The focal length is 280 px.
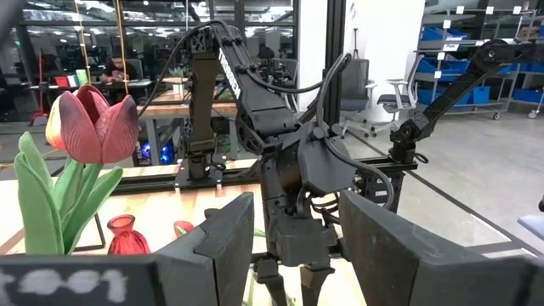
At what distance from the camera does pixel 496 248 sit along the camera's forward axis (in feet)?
5.730

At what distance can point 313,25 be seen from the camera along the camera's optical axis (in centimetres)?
408.9

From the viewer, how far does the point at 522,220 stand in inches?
29.94

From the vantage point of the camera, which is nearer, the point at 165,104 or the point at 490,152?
the point at 165,104

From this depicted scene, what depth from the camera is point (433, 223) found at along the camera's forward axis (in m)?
2.041

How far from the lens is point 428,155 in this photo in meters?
3.254

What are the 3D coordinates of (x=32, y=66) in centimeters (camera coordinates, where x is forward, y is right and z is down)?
(378.6, -335.2, -123.6)

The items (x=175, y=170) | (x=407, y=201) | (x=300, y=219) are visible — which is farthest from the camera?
(x=407, y=201)

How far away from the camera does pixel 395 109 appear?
11.963 ft

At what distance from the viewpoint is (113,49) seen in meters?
3.821

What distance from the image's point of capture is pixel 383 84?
380.5 cm

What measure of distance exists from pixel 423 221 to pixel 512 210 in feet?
2.473

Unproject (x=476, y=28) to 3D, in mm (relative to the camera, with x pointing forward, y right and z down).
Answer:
(4028, 3002, -1882)

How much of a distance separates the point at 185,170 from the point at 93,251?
0.319m

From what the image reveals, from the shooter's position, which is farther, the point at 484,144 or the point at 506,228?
the point at 484,144

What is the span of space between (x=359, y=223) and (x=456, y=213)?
8.313 ft

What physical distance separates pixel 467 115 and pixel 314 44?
122.91 inches

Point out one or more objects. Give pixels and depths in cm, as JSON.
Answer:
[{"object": "red tulip", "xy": [89, 127], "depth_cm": 16.5}]
